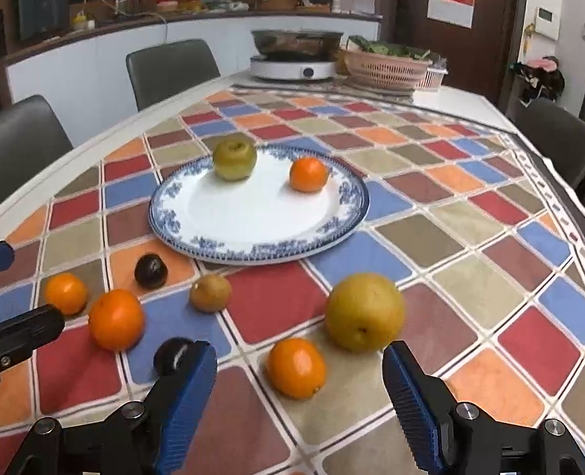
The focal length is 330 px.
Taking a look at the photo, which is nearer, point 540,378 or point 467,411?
point 467,411

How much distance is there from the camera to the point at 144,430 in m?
0.068

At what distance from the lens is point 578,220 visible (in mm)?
333

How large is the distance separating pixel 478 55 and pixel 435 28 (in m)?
0.363

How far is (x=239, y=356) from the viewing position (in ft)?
0.614

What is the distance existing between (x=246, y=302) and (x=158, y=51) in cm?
95.4

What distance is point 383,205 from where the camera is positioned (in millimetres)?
325

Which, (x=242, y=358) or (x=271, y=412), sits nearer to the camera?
(x=271, y=412)

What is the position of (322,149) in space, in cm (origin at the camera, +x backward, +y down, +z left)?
(-43.2, -12.0, -4.1)

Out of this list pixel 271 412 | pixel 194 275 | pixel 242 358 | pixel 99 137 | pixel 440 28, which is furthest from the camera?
pixel 440 28

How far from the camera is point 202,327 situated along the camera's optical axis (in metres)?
0.204

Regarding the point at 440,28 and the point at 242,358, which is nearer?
the point at 242,358

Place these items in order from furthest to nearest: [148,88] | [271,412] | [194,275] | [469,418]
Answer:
[148,88]
[194,275]
[271,412]
[469,418]

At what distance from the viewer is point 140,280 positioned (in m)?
0.220

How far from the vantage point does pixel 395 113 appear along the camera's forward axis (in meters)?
0.612

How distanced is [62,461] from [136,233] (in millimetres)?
255

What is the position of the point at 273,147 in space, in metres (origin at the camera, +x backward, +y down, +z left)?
(-0.402, -0.114, 0.025)

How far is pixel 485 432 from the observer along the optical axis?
6.0 cm

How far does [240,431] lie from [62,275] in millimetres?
171

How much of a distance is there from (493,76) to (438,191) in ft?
7.363

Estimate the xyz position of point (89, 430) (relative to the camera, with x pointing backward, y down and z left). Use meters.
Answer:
(-0.065, 0.052, 0.057)

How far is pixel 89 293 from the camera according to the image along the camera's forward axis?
0.730ft

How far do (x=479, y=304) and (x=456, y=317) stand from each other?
2.9cm
